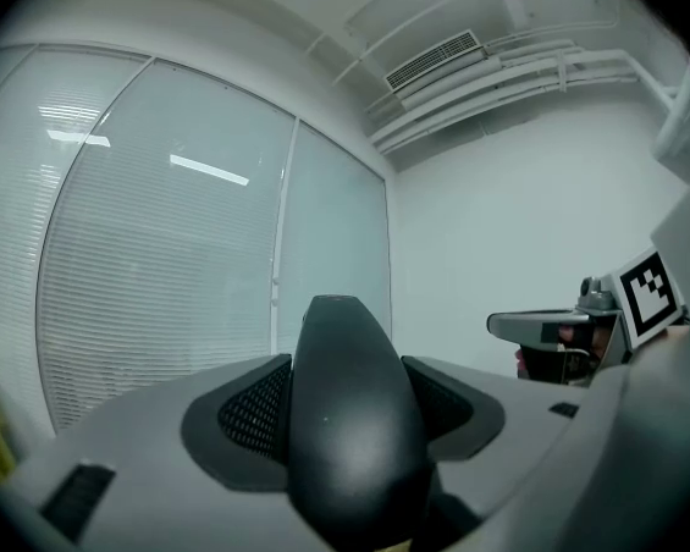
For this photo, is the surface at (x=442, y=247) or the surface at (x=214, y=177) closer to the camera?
the surface at (x=214, y=177)
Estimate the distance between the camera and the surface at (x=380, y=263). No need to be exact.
1548 mm
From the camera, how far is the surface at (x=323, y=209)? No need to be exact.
1150 mm
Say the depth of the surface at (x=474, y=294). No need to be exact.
1310 mm
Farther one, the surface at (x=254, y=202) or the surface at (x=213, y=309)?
the surface at (x=254, y=202)
